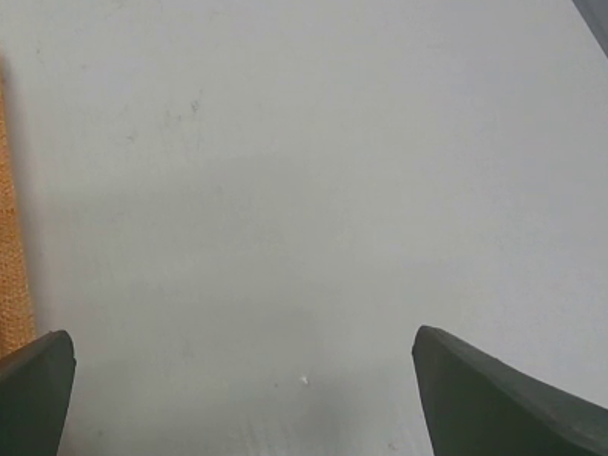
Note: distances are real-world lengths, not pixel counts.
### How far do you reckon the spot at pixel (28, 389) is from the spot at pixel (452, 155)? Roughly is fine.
About 19 cm.

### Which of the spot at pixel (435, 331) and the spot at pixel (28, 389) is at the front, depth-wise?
The spot at pixel (28, 389).

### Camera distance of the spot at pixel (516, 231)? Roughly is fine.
About 23 cm.

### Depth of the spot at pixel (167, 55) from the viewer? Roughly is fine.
About 25 cm.

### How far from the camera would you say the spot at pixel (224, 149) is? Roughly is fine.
About 23 cm.

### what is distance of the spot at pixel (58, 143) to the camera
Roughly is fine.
About 22 cm.

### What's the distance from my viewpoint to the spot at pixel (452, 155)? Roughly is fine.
About 25 cm.

